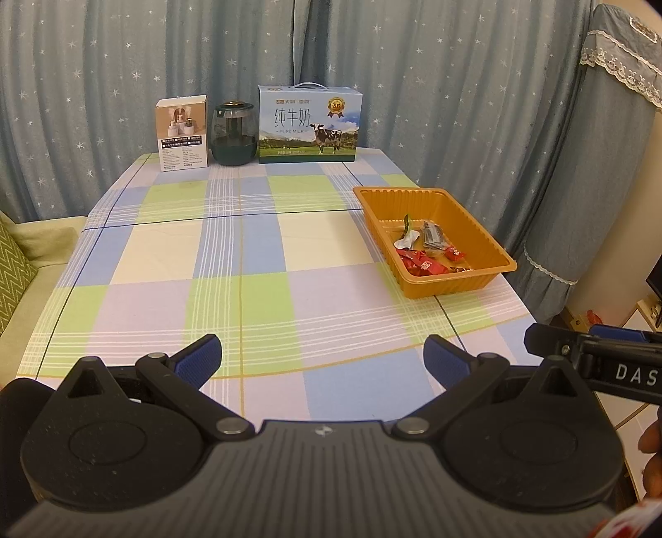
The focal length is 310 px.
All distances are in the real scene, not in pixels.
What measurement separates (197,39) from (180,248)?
0.698 meters

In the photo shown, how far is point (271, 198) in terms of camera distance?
0.661 meters

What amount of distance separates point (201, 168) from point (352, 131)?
1.397ft

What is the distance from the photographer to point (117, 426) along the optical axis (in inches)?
2.00

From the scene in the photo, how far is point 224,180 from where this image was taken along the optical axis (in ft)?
2.338

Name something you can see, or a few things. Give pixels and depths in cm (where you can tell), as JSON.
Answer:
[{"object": "small white carton", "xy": [181, 133], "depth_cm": 69.7}, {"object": "blue milk box", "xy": [308, 123], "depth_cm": 77.1}, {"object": "green-patterned cushion", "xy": [13, 269]}, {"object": "grey-brown packet", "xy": [432, 235], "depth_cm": 55.7}, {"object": "dark glass jar", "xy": [233, 134]}, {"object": "orange plastic tray", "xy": [488, 242], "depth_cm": 49.2}]

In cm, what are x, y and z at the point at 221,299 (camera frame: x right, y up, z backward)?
(-14.5, -5.3, -42.5)

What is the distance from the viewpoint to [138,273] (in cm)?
44.3

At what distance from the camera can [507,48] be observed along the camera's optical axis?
2.822ft

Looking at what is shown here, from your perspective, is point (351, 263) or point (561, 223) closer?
point (351, 263)

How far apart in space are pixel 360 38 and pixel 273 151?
498 mm

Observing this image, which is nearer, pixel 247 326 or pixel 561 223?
pixel 247 326

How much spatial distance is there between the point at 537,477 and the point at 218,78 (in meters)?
1.108

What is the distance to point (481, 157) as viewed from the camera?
3.908ft

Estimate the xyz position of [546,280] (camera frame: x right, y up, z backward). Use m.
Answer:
(1.095, -0.093, -1.221)

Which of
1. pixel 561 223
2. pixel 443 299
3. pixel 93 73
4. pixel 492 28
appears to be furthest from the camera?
pixel 561 223

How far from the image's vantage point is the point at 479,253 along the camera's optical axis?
0.513 meters

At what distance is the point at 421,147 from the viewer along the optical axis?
43.09 inches
